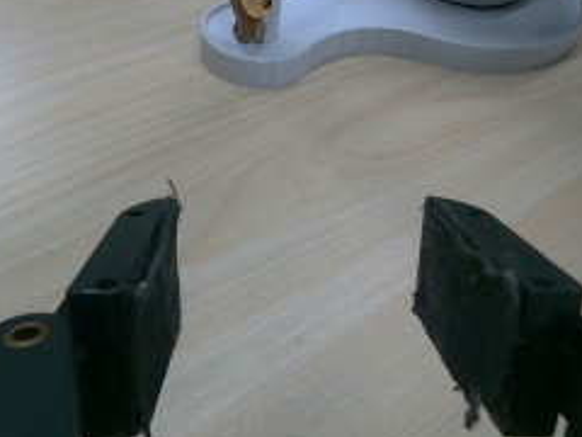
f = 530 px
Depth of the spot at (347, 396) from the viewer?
Around 16.7 centimetres.
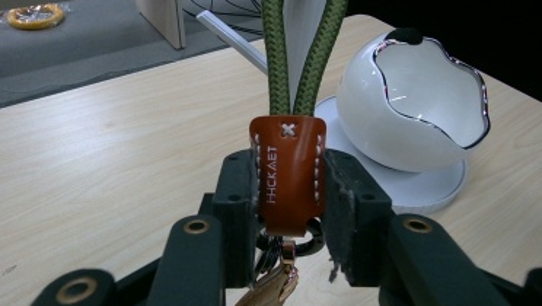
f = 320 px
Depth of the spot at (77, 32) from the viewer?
Around 172.0 centimetres.
